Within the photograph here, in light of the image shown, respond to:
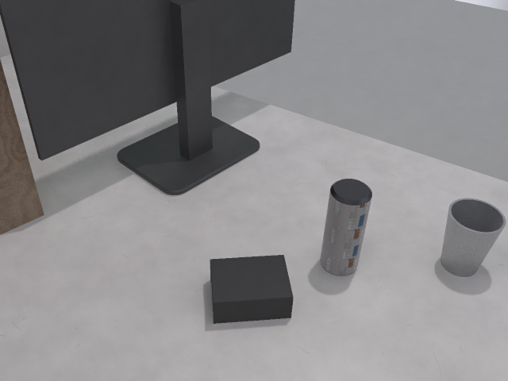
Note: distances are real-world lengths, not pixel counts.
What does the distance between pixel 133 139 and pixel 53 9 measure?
36.6cm

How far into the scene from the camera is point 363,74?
341.2 cm

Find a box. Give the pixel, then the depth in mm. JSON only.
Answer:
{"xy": [250, 289], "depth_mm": 658}

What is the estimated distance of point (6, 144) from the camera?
721 mm

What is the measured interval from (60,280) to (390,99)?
2738mm

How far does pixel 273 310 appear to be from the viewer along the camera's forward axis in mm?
661

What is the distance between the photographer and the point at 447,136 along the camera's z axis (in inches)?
111.83

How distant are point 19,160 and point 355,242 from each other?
477 millimetres

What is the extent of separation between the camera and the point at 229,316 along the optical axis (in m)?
0.66

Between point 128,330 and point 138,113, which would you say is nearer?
point 128,330

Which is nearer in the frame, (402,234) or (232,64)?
(402,234)

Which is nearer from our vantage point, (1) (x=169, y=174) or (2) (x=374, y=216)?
(2) (x=374, y=216)

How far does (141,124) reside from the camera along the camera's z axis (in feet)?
3.41

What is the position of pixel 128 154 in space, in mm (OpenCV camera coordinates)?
(-222, -64, 938)

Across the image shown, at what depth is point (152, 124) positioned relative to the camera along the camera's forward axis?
1040 millimetres

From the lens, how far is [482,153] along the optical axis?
271.5 cm

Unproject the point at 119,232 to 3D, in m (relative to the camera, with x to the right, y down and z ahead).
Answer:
(-0.200, 0.062, 0.793)

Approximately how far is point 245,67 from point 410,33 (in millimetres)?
3377

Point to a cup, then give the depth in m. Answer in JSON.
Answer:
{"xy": [466, 241], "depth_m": 0.693}
